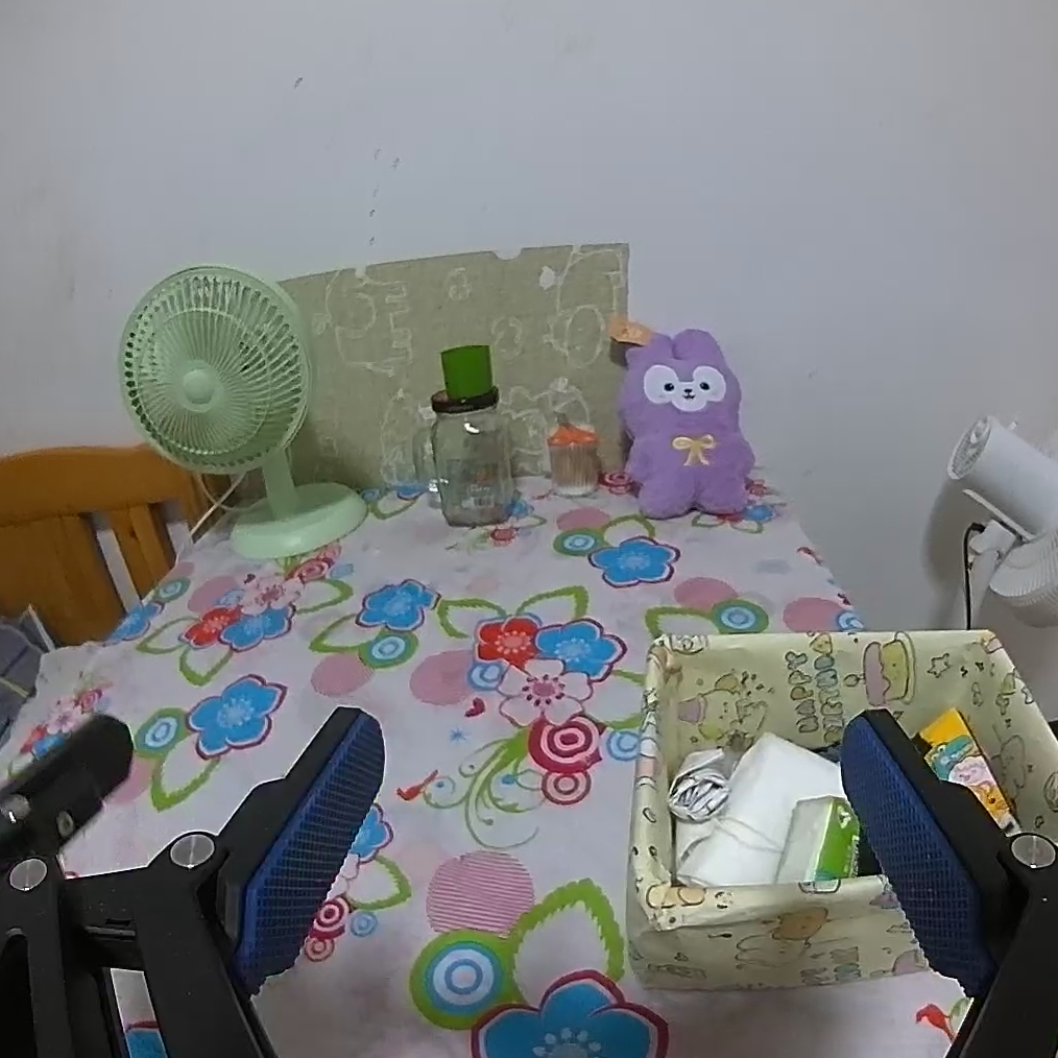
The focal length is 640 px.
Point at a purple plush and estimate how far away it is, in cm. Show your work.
Pixel: (687, 423)
Edge pixels: (625, 432), (740, 419)
Span in pixels = sqrt((740 - 625)^2 + (432 - 419)^2) = 116 px
True span ≈ 12.6 cm
Distance = focal length * true span / span in pixels = 640 * 12.6 / 116 = 69.5 cm
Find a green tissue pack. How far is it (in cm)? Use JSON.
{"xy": [825, 840], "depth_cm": 23.5}
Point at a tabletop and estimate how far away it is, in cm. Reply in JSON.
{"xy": [512, 893], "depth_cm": 29.4}
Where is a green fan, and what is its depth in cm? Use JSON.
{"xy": [225, 412], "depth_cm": 52.1}
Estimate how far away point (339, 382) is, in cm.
73.6
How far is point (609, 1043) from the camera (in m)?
0.218
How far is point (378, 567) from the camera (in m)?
0.606
